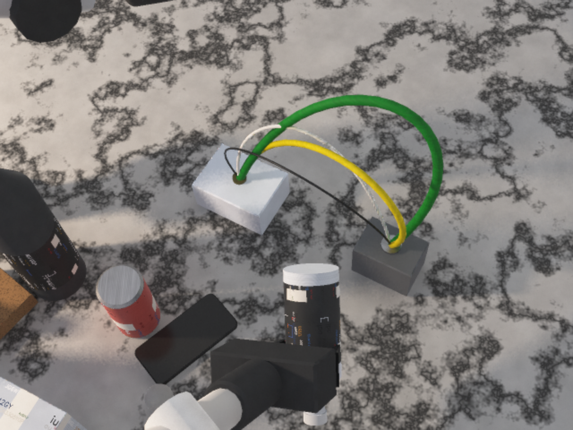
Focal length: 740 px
Operator: Is the surface at (376, 225) less than 470 mm out from the lens? True or false?
Robot: false
Operator: What distance separates the phone seen at (185, 339) from the camera, in mm?
Robot: around 1083 mm
Operator: is the ball seen at (158, 396) closer than 1800 mm to the camera
True or false?
Robot: true
